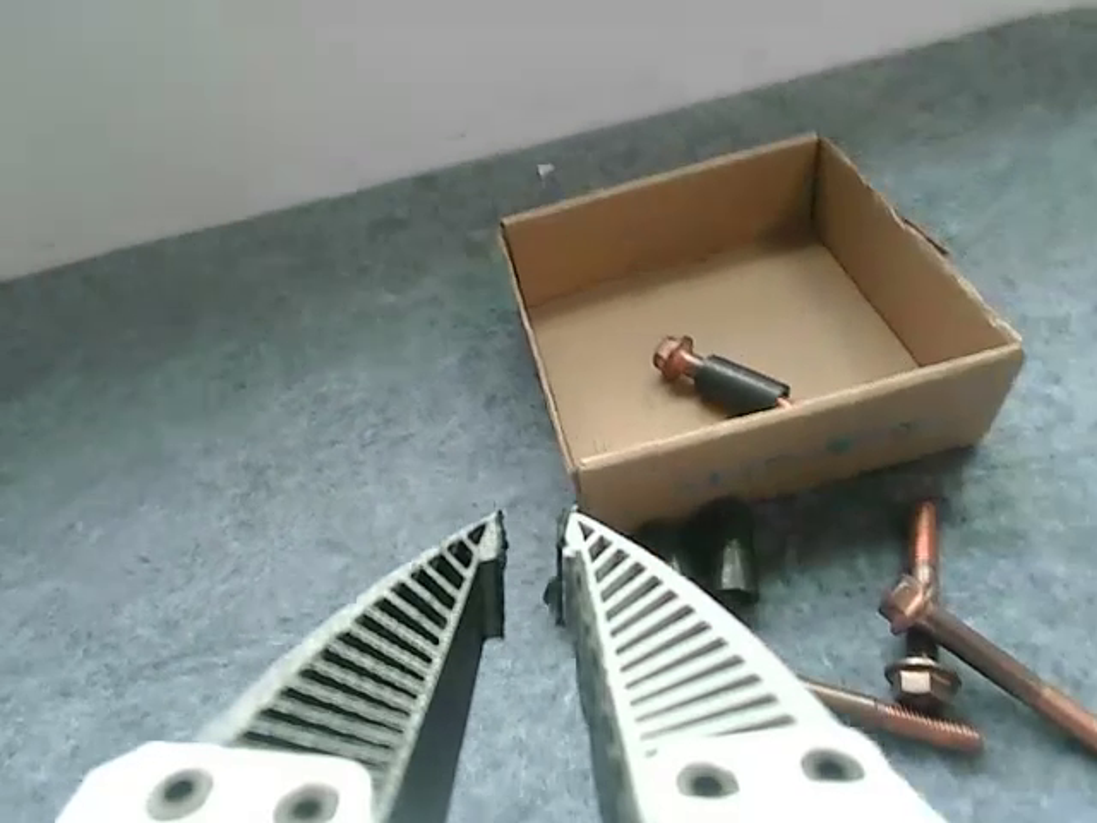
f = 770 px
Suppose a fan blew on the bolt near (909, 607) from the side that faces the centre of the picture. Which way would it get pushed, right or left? right
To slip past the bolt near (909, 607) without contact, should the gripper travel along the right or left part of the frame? left
